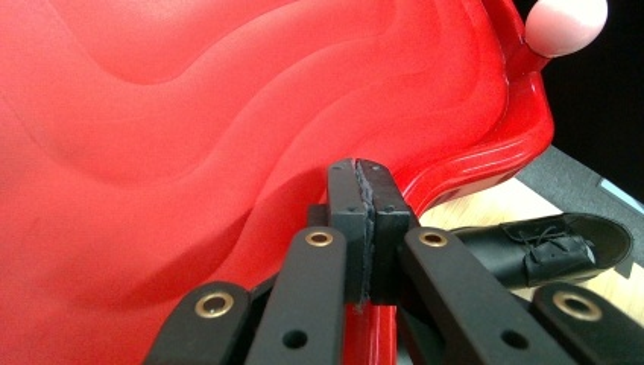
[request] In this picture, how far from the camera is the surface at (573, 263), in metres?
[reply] The camera is 0.393 m from the surface at (573, 263).
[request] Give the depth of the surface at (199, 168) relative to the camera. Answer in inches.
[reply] Roughly 4.3 in from the viewpoint.
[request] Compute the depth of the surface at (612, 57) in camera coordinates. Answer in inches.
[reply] Somewhere near 38.9 in.
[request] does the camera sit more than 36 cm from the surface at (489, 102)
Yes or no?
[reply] no
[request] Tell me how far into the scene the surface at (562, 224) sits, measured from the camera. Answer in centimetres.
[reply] That's 42.0 cm.
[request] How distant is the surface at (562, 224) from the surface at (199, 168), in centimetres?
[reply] It comes to 47.1 cm.
